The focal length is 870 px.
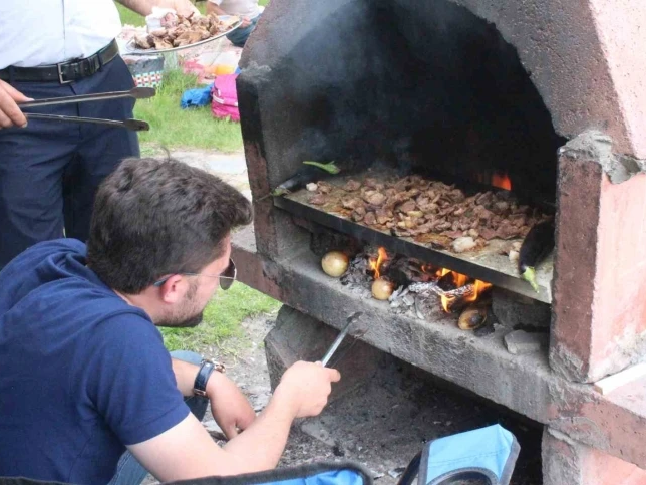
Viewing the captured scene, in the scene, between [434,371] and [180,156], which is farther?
[180,156]

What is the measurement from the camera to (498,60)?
2.85 meters

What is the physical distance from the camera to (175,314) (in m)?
2.16

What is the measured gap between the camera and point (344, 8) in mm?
2874

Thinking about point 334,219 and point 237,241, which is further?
point 237,241

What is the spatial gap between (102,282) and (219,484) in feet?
2.34

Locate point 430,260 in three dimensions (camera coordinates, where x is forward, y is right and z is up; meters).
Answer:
(2.55, 0.31, -0.05)

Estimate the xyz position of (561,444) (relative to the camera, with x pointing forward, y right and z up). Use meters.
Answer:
(2.39, 0.65, -0.55)

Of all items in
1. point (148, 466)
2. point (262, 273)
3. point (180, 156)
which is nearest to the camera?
point (148, 466)

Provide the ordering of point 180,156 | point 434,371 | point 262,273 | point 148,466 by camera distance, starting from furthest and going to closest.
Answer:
point 180,156 → point 262,273 → point 434,371 → point 148,466

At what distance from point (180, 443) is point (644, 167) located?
3.99 feet

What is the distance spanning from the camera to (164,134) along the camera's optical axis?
21.5 ft

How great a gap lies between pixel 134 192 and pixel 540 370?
117 cm

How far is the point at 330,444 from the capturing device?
10.5 ft

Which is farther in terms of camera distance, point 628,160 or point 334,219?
point 334,219

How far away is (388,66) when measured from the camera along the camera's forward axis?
3162 mm

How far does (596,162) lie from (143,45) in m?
2.49

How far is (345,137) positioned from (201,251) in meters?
1.32

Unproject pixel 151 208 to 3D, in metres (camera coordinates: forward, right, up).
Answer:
(2.00, -0.39, 0.08)

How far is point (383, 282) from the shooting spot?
110 inches

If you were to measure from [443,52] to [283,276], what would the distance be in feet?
3.14

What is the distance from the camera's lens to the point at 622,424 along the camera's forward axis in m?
2.21

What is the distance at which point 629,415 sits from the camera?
2175 millimetres
